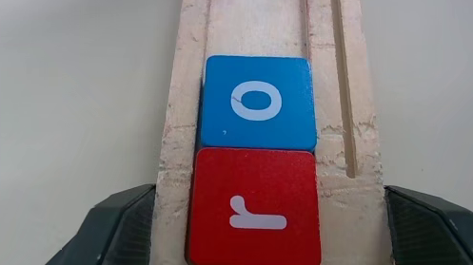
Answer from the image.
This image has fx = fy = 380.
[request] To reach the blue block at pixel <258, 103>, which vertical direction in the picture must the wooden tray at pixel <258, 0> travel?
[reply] Down
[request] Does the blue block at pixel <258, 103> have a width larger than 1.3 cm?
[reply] Yes
